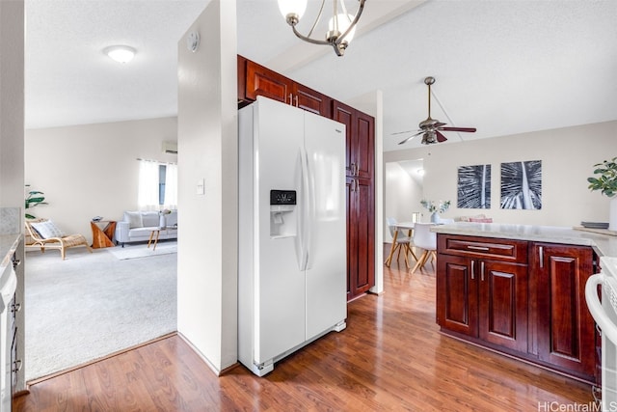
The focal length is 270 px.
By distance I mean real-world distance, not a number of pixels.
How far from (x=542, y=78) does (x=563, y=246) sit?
10.8ft

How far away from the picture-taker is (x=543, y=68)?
349cm

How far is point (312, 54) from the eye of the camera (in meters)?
3.32

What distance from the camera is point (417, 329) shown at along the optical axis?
2.38 meters

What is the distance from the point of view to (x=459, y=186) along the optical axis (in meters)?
6.11

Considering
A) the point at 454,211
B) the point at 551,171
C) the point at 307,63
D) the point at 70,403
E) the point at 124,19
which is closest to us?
the point at 70,403

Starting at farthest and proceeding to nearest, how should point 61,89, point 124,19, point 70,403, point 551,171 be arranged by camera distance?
point 551,171 > point 61,89 > point 124,19 > point 70,403

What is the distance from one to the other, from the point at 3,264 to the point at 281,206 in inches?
50.7

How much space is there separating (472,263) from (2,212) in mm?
3055

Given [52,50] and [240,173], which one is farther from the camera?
[52,50]

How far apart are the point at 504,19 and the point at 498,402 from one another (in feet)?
11.0

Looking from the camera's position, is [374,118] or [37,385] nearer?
[37,385]

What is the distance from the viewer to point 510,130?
5.36 meters

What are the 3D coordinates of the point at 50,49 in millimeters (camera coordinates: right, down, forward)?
(-2871, -1739, 3000)

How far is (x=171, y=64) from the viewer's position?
3727 mm

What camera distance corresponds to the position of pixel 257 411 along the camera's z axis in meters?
1.45

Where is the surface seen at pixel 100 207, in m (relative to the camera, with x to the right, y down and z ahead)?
(-5.01, 0.05, 6.50)

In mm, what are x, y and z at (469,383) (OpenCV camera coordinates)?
(997, 1095, 1664)

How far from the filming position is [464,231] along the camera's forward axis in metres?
2.08

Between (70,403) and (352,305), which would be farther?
(352,305)

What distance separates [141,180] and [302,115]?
6744mm

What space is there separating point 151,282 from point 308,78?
11.7ft

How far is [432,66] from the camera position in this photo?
3.53 metres
